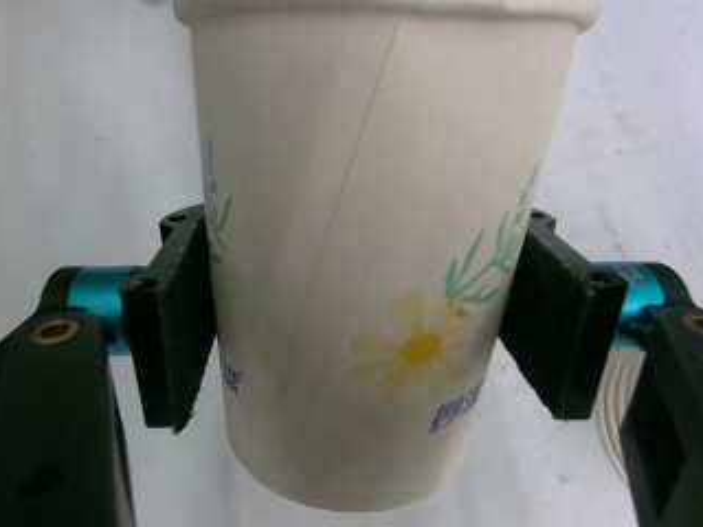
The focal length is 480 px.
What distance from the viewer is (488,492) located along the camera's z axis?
0.18m

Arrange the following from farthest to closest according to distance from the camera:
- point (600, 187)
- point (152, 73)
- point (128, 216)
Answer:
point (600, 187) → point (152, 73) → point (128, 216)

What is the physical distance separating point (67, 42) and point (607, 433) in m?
0.27

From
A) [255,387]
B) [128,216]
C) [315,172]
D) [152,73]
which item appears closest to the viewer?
[315,172]

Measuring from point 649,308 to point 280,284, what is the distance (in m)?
0.06

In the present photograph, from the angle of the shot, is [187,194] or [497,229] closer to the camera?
[497,229]

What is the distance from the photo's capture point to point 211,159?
0.08m

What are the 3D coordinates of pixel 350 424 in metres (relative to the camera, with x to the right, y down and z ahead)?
(0.000, 0.029, 0.085)

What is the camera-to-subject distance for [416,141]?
0.07 meters

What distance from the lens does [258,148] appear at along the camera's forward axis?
0.226 feet

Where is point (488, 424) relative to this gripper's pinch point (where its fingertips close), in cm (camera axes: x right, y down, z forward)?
(5.2, 5.3, 7.3)

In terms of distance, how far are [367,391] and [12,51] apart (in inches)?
7.76

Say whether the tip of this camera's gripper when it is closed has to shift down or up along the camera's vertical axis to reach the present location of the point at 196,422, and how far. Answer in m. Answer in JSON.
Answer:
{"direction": "down", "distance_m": 0.045}

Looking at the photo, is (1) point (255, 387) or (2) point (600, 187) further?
(2) point (600, 187)

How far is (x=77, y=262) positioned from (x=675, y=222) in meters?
0.27

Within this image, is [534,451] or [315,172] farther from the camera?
[534,451]

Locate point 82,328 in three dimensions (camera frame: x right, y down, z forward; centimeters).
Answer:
(-3.9, 1.0, 6.7)

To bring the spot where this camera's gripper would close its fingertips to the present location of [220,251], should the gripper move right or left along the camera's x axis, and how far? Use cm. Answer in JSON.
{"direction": "left", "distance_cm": 2.3}

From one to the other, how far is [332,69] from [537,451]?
17.5 cm

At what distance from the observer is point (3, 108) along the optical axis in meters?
0.17

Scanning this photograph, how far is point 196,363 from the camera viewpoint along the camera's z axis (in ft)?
0.28

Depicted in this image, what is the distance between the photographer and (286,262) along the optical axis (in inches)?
2.91

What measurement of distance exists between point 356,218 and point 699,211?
252 mm

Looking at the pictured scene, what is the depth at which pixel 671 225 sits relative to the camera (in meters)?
0.24

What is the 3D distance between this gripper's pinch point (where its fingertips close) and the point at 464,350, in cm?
3.4

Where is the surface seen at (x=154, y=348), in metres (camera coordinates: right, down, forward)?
(-0.031, 0.013, 0.072)

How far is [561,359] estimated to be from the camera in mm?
83
